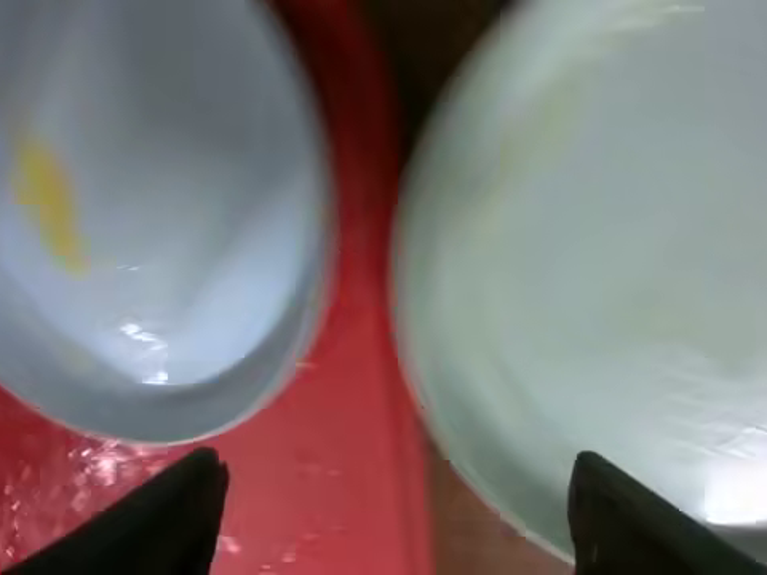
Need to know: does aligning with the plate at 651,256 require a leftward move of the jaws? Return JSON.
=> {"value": false}
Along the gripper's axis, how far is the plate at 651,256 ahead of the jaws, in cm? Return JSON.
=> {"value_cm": 6.9}
